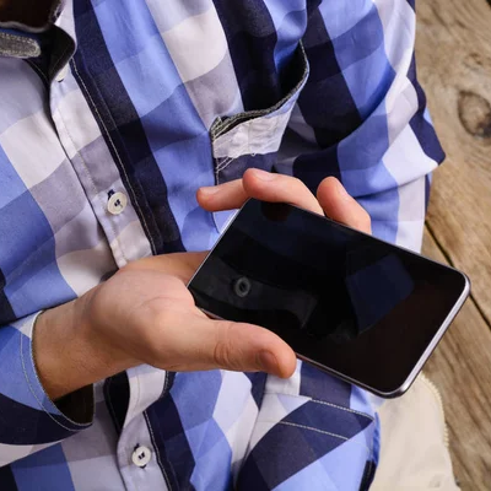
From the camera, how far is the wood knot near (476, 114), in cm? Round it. 93 cm
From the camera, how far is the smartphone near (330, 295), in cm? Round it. 59 cm
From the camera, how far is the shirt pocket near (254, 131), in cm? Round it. 68 cm
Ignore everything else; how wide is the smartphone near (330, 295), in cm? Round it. 7 cm
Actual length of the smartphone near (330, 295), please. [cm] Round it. 13 cm
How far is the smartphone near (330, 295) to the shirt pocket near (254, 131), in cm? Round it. 14 cm
